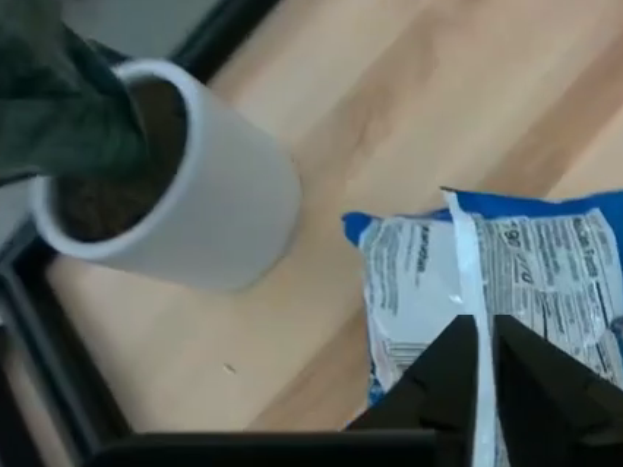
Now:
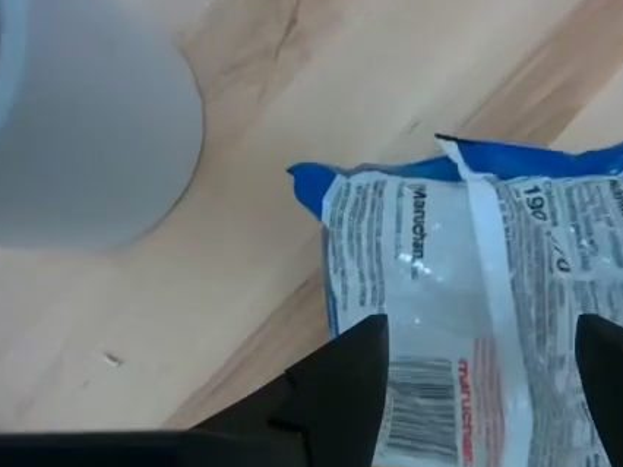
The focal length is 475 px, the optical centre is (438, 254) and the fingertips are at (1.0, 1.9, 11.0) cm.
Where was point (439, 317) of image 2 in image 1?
[432, 314]
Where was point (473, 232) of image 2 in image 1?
[457, 251]
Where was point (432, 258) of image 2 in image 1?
[430, 272]
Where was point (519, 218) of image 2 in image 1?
[493, 244]
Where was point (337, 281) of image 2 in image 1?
[367, 292]
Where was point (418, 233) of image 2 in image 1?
[422, 255]
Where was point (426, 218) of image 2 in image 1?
[429, 245]
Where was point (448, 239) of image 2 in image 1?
[443, 260]
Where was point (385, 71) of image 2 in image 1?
[423, 154]
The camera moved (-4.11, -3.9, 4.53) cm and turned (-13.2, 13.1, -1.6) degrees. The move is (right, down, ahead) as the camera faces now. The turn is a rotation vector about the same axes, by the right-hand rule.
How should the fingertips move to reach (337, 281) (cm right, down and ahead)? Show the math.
In image 1: (367, 292)
Lens distortion: small
Without the rotation = (367, 292) rotated by (13.2, -13.1, 1.6) degrees = (249, 177)
Parallax in y = 177 − 281 = -104 px
Pixels from centre = 177 − 254 = -77 px
Depth = (focal length × move down − pixels from centre × move ahead) / parallax = (475 × (-3.9) − (-77) × 4.53) / (-104) = (-1852.5 − (-348.81)) / (-104) = -1503.69 / (-104) = 14.5 cm
Right of the camera = (x − centre x) × depth / focal length = (337 − 438) × 14.5 / 475 = -3.1 cm
Down from the camera = (y − centre y) × depth / focal length = (281 − 254) × 14.5 / 475 = 0.8 cm
From the fingertips = (right, down, depth) − fingertips = (-3.1, 0.8, 14.5) − (1.0, 1.9, 11.0) = (-4.1, -1.1, 3.5) cm
Is that point where the fingertips would close? no
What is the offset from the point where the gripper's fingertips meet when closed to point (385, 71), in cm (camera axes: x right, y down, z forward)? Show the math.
In image 1: (423, 154)
Lens distortion: small
Without the rotation = (423, 154) rotated by (13.2, -13.1, 1.6) degrees = (310, 23)
Parallax in x = 310 − 385 = -75 px
Pixels from centre = 310 − 438 = -128 px
Depth = (focal length × move right − pixels from centre × move ahead) / parallax = (475 × (-4.11) − (-128) × 4.53) / (-75) = (-1952.25 − (-579.84)) / (-75) = -1372.41 / (-75) = 18.3 cm
Right of the camera = (x − centre x) × depth / focal length = (385 − 438) × 18.3 / 475 = -2.0 cm
Down from the camera = (y − centre y) × depth / focal length = (71 − 254) × 18.3 / 475 = -7.1 cm
From the fingertips = (right, down, depth) − fingertips = (-2.0, -7.1, 18.3) − (1.0, 1.9, 11.0) = (-3.0, -9.0, 7.3) cm
Is that point where the fingertips would close? no
